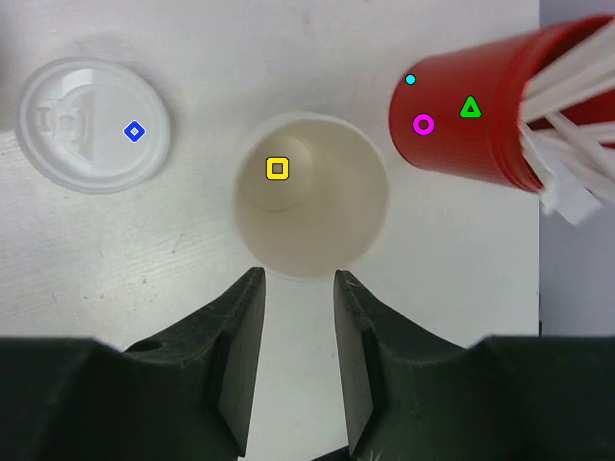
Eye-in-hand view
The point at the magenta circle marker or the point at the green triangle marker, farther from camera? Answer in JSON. {"result": "point at the magenta circle marker"}
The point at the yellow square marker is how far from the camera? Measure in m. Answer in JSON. {"result_m": 0.316}
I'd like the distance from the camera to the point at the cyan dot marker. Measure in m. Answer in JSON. {"result_m": 0.325}
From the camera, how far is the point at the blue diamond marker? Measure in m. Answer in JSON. {"result_m": 0.279}
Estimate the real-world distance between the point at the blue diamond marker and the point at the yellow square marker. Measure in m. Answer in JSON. {"result_m": 0.112}
